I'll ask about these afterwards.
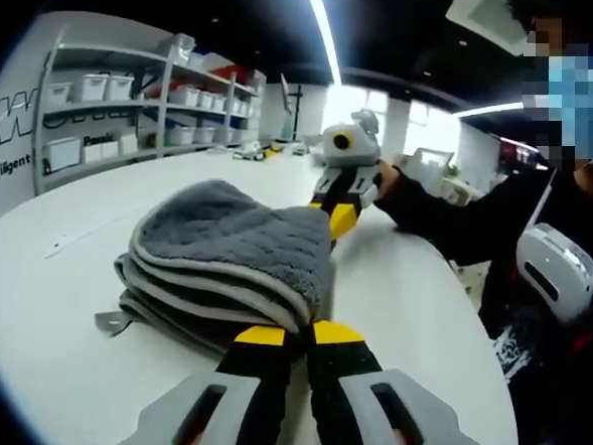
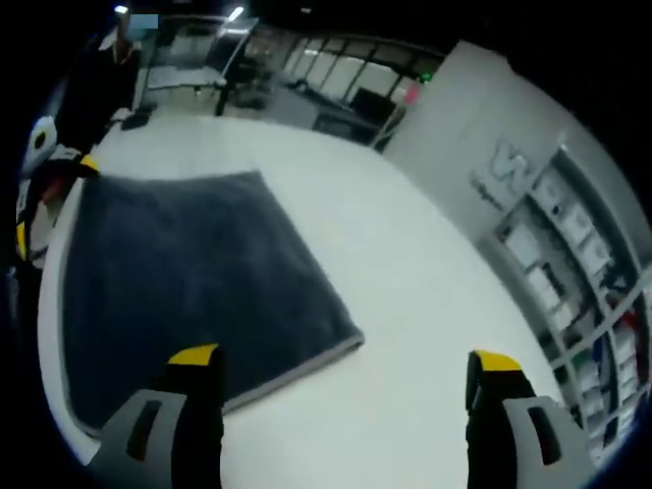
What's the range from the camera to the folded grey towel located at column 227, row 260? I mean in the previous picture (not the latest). 10.8cm
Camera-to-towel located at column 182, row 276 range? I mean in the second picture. 17.9cm
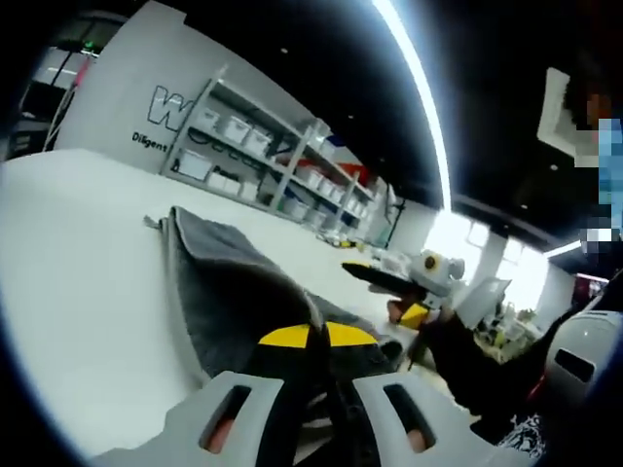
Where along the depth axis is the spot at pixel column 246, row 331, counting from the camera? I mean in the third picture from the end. 9.2cm
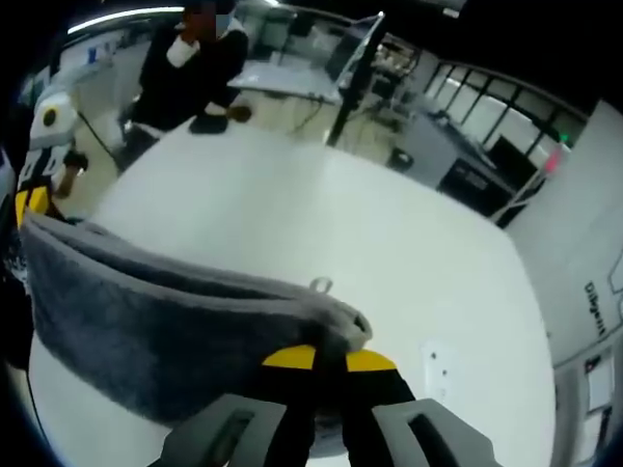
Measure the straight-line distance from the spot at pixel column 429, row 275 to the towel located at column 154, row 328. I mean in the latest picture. 40.0cm
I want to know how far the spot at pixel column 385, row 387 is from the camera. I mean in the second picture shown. 21.9cm
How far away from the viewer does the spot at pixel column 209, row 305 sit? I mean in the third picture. 14.8cm
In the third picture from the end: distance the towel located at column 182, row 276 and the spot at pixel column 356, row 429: 23.8cm
